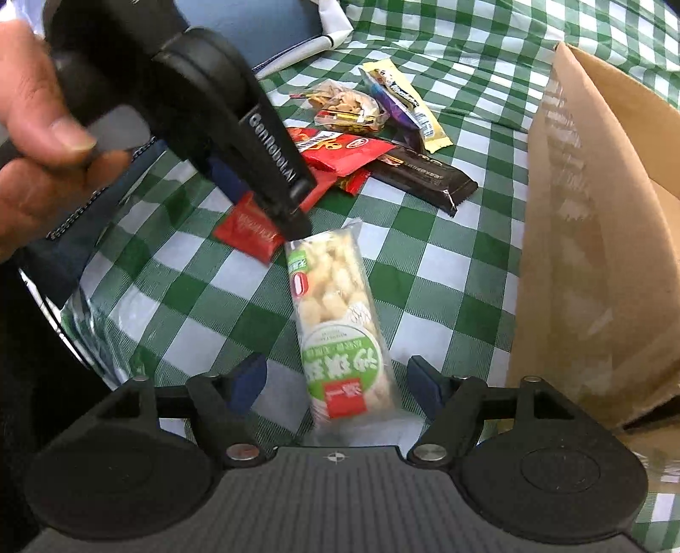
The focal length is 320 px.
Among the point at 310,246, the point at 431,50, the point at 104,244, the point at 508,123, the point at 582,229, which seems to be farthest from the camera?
the point at 431,50

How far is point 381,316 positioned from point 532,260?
109 millimetres

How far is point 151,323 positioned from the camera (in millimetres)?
189

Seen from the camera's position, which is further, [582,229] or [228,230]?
[228,230]

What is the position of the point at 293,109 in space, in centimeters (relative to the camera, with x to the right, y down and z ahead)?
(-5.0, -20.3, 32.5)

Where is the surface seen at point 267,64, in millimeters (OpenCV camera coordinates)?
(-97, -307, 359)

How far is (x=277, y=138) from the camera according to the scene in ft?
0.356

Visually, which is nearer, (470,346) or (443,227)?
(470,346)

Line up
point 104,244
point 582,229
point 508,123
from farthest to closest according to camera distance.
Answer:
point 508,123 > point 104,244 > point 582,229

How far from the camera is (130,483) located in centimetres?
4.1

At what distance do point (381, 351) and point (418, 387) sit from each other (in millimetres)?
22

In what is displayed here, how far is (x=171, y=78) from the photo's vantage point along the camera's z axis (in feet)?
0.234

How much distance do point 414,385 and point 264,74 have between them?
40.8cm

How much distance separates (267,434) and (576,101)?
27.0 centimetres

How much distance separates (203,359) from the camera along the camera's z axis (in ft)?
0.577

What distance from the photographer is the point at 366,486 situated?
0.158 ft

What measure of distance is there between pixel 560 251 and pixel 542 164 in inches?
4.68

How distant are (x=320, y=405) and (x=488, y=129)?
0.340 meters

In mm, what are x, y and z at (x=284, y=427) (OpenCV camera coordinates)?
(-27, 75, 156)

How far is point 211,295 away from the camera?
0.199 metres

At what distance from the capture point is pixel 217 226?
0.752 ft

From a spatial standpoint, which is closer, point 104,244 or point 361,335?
point 361,335

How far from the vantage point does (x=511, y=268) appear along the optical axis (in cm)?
20.5
